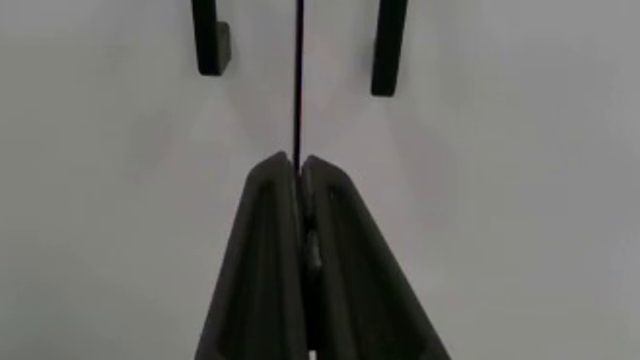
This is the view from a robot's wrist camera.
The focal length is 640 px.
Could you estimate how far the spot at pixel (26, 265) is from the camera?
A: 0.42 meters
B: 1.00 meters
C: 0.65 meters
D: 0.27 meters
A: 0.42 meters

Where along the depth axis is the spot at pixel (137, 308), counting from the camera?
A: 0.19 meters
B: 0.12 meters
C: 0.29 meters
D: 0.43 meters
D: 0.43 meters

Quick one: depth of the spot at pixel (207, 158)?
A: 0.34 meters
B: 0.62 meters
A: 0.34 meters

